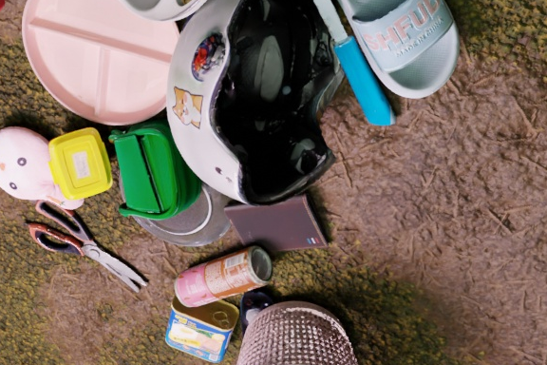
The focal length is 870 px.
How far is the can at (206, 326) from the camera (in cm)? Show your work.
Edges: (171, 305), (235, 328)
True size ≈ 10.4 cm
Apparent size = √((235 − 171)² + (328 − 305)²) = 68 px
Distance from the camera = focal length × true size / apparent size = 870 × 10.4 / 68 = 133.1 cm
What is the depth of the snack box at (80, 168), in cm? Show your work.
Edges: (69, 132), (88, 197)
True size ≈ 9.5 cm
Apparent size = √((88 − 69)² + (197 − 132)²) = 68 px
Distance from the camera = focal length × true size / apparent size = 870 × 9.5 / 68 = 121.5 cm
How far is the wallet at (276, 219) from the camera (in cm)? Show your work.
Edges: (224, 209), (327, 243)
True size ≈ 15.0 cm
Apparent size = √((327 − 224)² + (243 − 209)²) = 108 px
Distance from the camera = focal length × true size / apparent size = 870 × 15.0 / 108 = 120.8 cm
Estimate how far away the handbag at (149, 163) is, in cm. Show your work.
Edges: (158, 118), (158, 220)
True size ≈ 13.7 cm
Apparent size = 220 − 118 = 102 px
Distance from the camera = focal length × true size / apparent size = 870 × 13.7 / 102 = 116.9 cm
